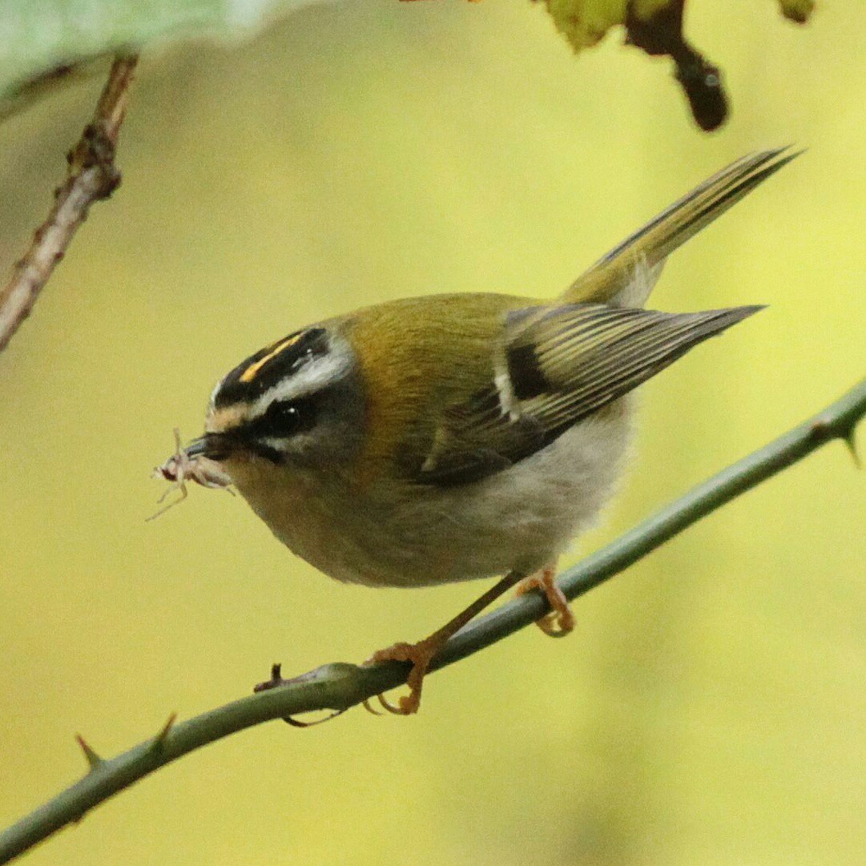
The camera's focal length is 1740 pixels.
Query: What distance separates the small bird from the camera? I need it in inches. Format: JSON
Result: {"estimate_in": 8.7}
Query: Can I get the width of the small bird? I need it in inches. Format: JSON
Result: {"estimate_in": 1.8}
